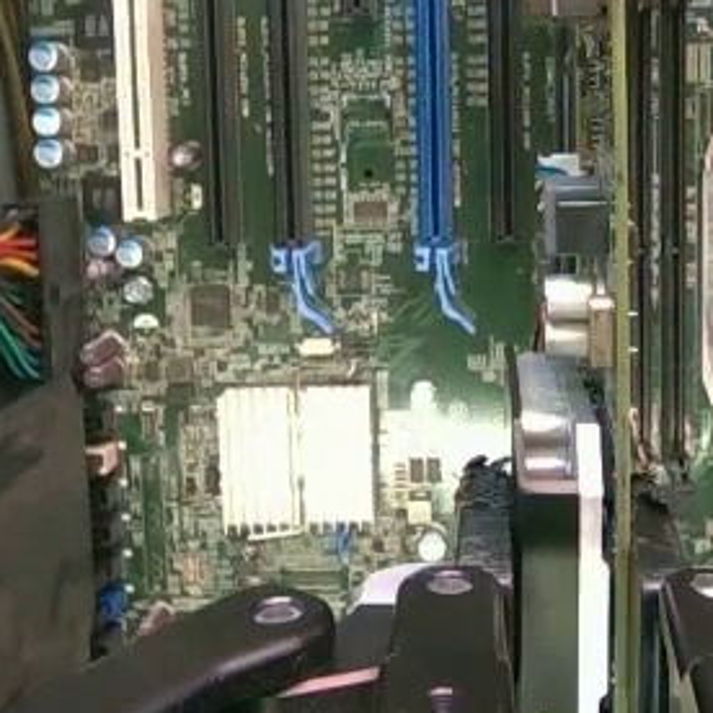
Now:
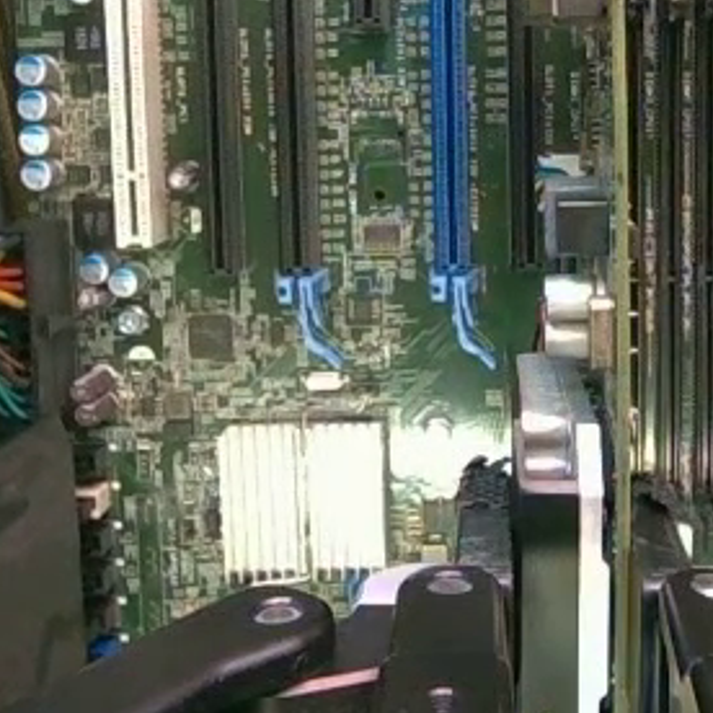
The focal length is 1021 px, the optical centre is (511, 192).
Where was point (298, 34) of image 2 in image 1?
[292, 23]
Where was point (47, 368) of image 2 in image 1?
[59, 332]
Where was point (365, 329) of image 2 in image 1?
[355, 298]
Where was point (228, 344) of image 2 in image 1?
[227, 313]
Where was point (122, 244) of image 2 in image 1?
[128, 217]
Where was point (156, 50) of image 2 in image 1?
[160, 37]
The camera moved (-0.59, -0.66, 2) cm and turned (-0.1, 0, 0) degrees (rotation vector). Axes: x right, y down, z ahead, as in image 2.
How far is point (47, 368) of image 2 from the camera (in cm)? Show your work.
Match in image 1: (59, 332)
Lens distortion: small
Without the rotation = (59, 332) rotated by (0.1, 0, 0) degrees = (59, 330)
Shift in y = 330 − 368 = -38 px
Pixels from centre = 330 − 192 = 138 px
Depth = (focal length × move down − pixels from centre × move ahead) ÷ shift = (1021 × (-0.66) − 138 × 2) ÷ (-38) = (-673.86 − 276) ÷ (-38) = -949.86 ÷ (-38) = 25.0 cm
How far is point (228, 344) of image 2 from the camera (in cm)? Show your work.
Match in image 1: (227, 313)
Lens distortion: small
Without the rotation = (227, 313) rotated by (0.1, 0, 0) degrees = (227, 311)
Shift in y = 311 − 344 = -33 px
Pixels from centre = 311 − 192 = 119 px
Depth = (focal length × move down − pixels from centre × move ahead) ÷ shift = (1021 × (-0.66) − 119 × 2) ÷ (-33) = (-673.86 − 238) ÷ (-33) = -911.86 ÷ (-33) = 27.6 cm
